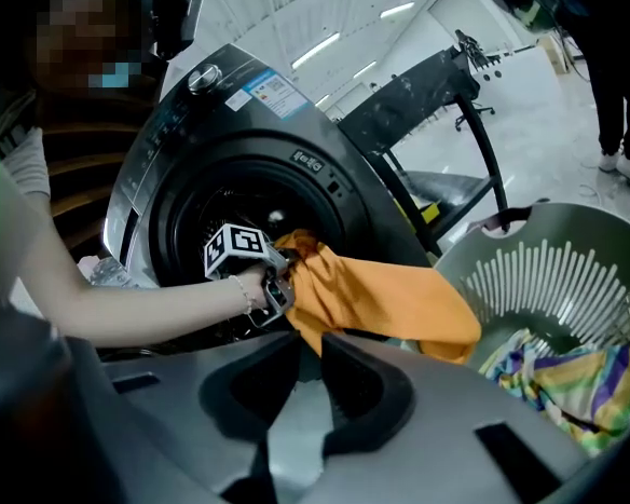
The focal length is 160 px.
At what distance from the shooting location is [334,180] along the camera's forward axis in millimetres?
282

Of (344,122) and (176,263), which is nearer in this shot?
(176,263)

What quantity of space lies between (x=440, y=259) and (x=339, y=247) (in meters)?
0.189

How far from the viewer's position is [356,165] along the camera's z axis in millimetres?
277

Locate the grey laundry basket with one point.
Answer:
(549, 276)

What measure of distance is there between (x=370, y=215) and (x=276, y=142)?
22.0cm

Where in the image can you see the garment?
(388,297)

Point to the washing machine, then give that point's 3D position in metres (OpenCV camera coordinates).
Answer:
(236, 116), at (-0.131, -0.228, 0.210)

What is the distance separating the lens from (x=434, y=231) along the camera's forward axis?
53.9 centimetres

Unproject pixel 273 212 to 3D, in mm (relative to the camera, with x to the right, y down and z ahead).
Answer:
(-195, -187, 738)

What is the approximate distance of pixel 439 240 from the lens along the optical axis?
544 mm

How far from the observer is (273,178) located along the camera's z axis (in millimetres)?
271

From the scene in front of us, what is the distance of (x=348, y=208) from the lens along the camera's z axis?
305 mm

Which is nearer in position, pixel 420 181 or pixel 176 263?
pixel 176 263

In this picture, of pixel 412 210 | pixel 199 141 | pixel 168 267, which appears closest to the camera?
pixel 199 141

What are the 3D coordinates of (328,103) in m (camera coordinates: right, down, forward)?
(0.397, -4.349, 3.763)

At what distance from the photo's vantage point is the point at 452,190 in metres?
0.578

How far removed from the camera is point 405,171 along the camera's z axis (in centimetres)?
107.0

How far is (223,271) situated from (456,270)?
1.172 ft

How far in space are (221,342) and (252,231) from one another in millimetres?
298
